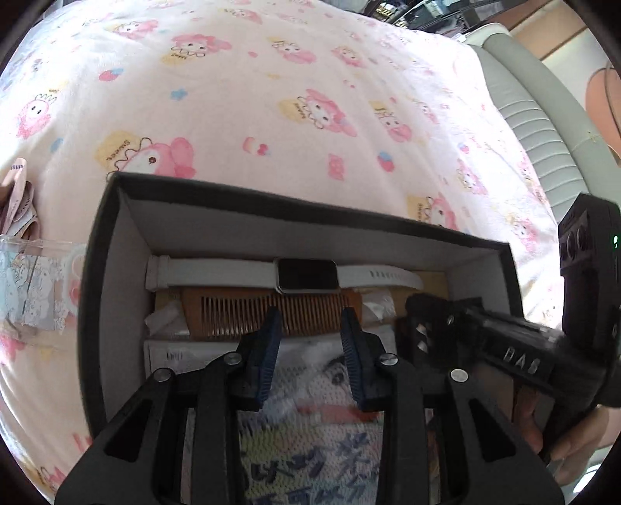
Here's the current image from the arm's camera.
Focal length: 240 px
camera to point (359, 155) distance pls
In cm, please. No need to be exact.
Roughly 26 cm.
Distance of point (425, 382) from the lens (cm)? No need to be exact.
Roughly 7 cm.
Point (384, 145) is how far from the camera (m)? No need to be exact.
Roughly 0.30 m.
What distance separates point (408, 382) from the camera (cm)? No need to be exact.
Roughly 6 cm.
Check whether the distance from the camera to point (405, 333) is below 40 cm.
Yep.
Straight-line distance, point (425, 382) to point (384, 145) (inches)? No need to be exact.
Roughly 12 in.
